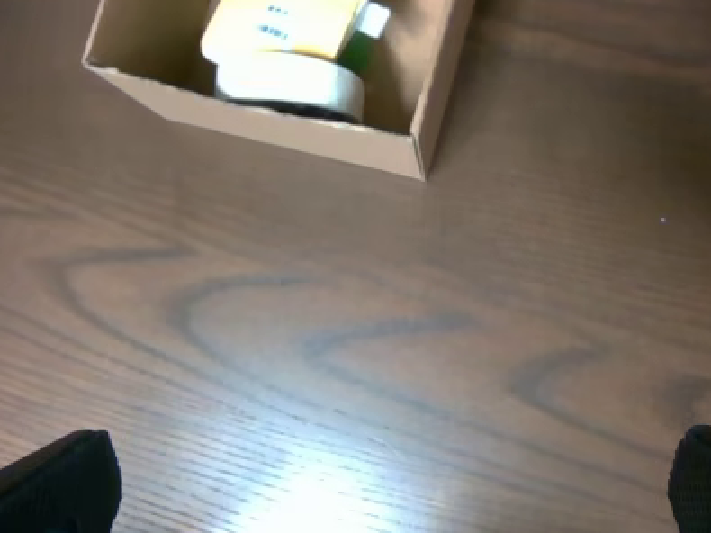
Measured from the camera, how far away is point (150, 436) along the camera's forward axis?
406 millimetres

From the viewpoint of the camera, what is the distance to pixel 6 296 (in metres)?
0.434

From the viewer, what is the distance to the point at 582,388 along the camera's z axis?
360mm

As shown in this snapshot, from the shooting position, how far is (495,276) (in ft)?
1.232

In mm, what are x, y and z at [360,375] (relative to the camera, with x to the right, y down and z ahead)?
(4, 71, 385)

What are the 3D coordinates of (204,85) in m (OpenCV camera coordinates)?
(-0.107, -0.129, 0.423)

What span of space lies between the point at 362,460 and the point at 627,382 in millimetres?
175

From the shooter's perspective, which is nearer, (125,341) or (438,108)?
(438,108)

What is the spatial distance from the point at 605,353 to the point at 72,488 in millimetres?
338

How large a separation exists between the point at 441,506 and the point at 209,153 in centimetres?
28.4

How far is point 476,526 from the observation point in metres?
0.363

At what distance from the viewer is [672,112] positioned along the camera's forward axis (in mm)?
365

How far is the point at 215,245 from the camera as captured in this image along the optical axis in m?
0.410

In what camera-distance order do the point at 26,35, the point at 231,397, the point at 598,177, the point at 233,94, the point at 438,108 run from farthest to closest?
the point at 26,35
the point at 231,397
the point at 598,177
the point at 438,108
the point at 233,94

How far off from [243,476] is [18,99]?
1.057 ft

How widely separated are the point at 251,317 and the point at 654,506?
28.2 centimetres

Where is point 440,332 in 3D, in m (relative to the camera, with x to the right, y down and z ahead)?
(0.056, 0.043, 0.378)

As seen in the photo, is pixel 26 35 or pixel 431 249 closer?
pixel 431 249

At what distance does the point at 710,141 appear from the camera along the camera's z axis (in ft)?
1.180

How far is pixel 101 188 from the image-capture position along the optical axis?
42.9cm

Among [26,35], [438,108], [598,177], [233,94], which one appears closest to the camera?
[233,94]

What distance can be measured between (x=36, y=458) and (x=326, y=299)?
0.311 metres

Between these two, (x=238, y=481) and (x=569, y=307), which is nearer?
(x=569, y=307)
